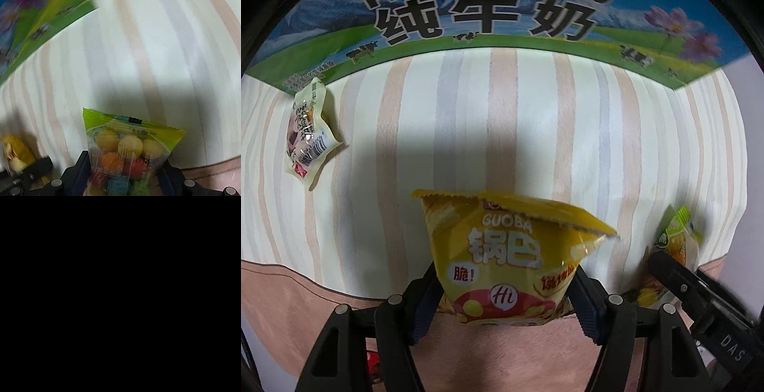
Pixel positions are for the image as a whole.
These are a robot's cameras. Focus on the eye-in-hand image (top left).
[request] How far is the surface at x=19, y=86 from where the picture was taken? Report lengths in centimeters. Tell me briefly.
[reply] The surface at x=19, y=86 has a depth from the camera of 17.1 cm.
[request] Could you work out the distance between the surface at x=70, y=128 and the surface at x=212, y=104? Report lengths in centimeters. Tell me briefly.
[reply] Measured in 3D, the distance from the surface at x=70, y=128 to the surface at x=212, y=104 is 13.0 cm.
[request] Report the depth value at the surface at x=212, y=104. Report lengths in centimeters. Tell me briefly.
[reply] In camera coordinates, the surface at x=212, y=104 has a depth of 9.4 cm.
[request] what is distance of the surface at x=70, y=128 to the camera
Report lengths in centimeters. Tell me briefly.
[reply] The surface at x=70, y=128 lies at roughly 13.8 cm from the camera.
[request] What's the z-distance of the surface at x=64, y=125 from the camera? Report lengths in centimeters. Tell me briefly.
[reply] The range from the camera to the surface at x=64, y=125 is 14.1 cm.
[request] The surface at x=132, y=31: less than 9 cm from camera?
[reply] no
